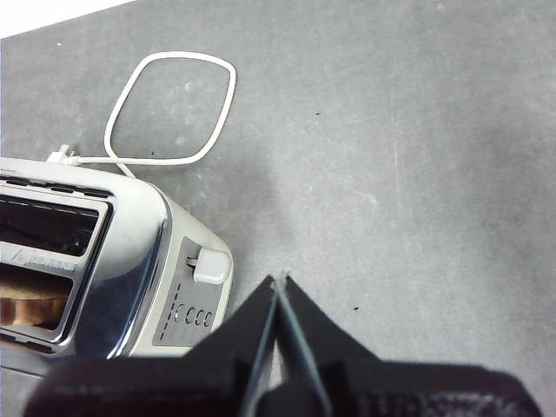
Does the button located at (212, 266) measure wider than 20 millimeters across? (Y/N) Y.
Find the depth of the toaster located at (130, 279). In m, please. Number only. 0.277
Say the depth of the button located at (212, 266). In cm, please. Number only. 31.5
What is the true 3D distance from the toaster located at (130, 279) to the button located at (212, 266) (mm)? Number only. 63
